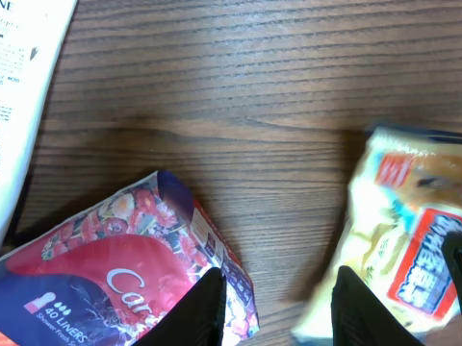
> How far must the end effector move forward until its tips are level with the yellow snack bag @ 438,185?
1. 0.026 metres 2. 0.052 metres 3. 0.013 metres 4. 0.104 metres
4. 0.104 metres
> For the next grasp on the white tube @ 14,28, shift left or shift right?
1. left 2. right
1. left
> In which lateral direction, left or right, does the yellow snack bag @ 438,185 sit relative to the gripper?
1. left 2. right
2. right
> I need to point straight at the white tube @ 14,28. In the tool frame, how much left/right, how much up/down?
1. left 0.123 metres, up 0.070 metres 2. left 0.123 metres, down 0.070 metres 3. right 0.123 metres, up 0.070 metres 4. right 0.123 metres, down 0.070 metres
1. left 0.123 metres, up 0.070 metres
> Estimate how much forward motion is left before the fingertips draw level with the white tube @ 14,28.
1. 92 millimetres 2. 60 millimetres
1. 92 millimetres
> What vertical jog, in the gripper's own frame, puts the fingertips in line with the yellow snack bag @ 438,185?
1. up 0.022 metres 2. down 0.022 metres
2. down 0.022 metres
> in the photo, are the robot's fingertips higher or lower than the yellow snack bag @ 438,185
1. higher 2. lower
2. lower
